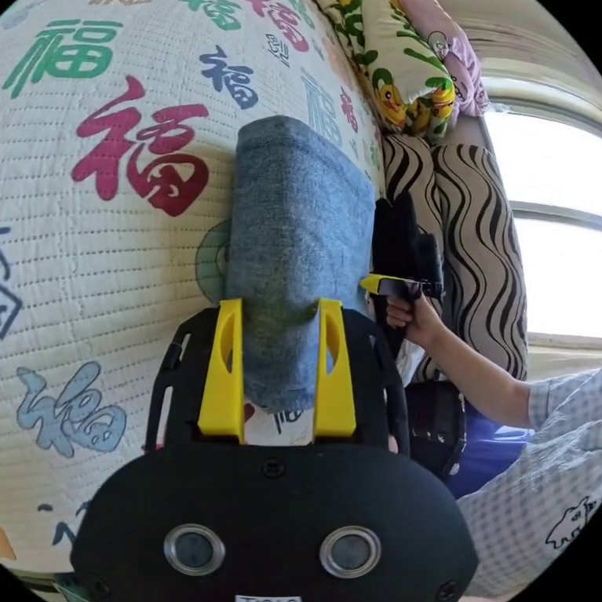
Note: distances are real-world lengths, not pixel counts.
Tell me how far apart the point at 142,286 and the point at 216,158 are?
0.450ft

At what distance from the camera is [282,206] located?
0.505 ft

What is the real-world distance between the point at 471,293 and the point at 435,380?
1.322 ft

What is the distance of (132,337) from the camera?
132 millimetres

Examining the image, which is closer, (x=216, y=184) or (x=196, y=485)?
(x=196, y=485)

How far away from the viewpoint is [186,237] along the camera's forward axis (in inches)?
6.42

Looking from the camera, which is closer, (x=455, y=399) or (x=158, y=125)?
(x=158, y=125)

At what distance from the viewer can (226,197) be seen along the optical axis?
0.190 m

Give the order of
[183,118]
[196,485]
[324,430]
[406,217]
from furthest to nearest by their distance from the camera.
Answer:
[406,217] → [183,118] → [324,430] → [196,485]

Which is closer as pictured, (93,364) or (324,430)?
(324,430)

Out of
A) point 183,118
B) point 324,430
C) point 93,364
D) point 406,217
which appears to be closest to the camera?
point 324,430

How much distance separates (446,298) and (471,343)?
221mm

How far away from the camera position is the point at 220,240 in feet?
0.634

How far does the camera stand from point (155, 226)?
13.9cm

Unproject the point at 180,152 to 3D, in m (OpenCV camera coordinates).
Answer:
(-0.100, -0.127, 0.143)

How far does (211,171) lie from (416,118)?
1.086m

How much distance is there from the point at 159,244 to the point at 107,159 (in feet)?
0.261

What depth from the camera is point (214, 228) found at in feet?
0.609

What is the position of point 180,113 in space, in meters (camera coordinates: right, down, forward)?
(-0.103, -0.168, 0.133)

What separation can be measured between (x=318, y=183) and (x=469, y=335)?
95.1 centimetres

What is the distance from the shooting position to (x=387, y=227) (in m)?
0.606

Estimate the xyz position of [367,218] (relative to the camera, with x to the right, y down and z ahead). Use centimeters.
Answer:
(9.6, -11.5, 29.1)

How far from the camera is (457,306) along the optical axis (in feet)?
2.652
